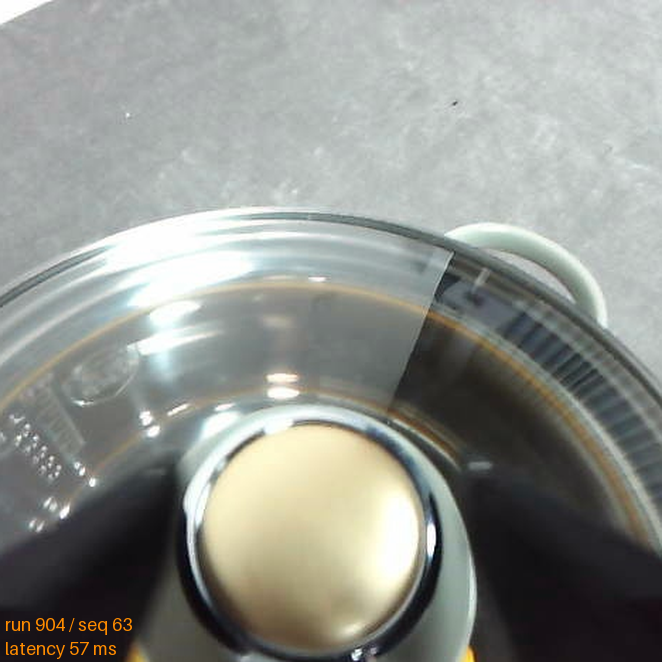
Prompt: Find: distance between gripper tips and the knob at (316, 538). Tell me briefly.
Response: Roughly 0.9 in.

